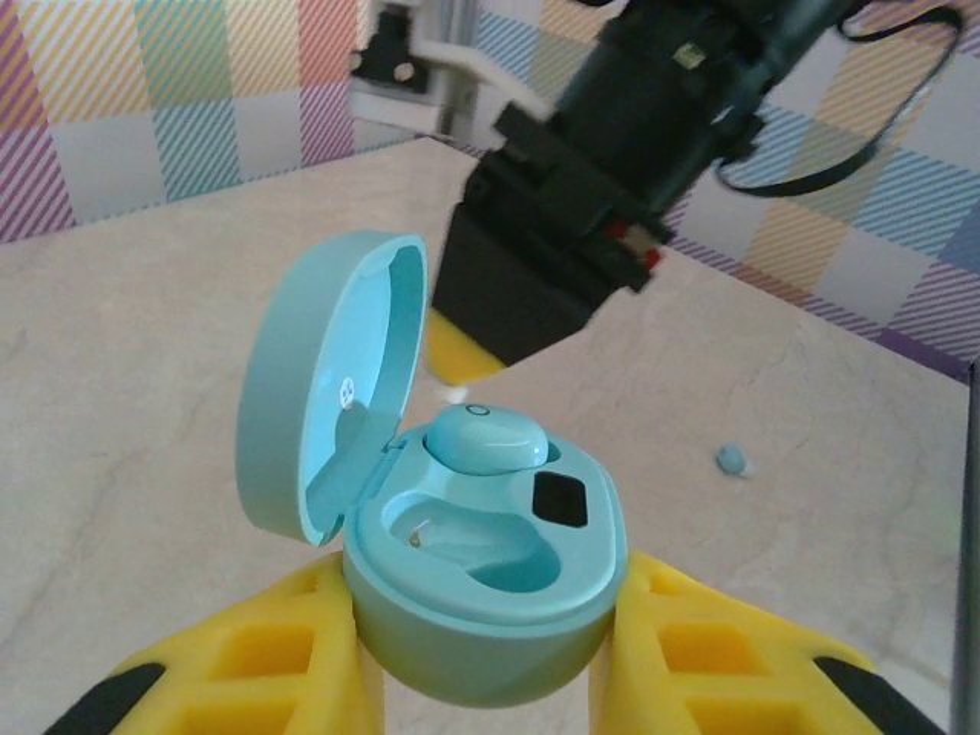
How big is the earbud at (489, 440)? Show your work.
True size ~ 2.0 cm
Endpoints: (426, 440), (547, 440)
Apparent size = 547 - 426 = 121 px
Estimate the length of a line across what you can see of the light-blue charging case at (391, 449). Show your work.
True size ~ 5.6 cm
Endpoints: (273, 301), (573, 677)
Apparent size = sqrt((573 - 273)**2 + (677 - 301)**2) = 481 px
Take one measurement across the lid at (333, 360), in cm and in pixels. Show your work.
True size ~ 4.2 cm
Endpoints: (284, 535), (370, 231)
Apparent size = sqrt((370 - 284)**2 + (535 - 231)**2) = 316 px
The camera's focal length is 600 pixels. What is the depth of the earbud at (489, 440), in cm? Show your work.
Depth = focal length * true size / apparent size = 600 * 2.0 / 121 = 9.9 cm
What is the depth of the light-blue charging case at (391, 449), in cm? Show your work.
Depth = focal length * true size / apparent size = 600 * 5.6 / 481 = 7.0 cm
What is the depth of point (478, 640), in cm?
6.6
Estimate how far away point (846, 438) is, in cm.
48.4
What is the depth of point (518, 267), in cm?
19.7
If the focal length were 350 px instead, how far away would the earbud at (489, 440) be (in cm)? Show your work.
Depth = focal length * true size / apparent size = 350 * 2.0 / 121 = 5.8 cm
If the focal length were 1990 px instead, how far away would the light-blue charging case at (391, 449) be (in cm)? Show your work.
Depth = focal length * true size / apparent size = 1990 * 5.6 / 481 = 23.2 cm
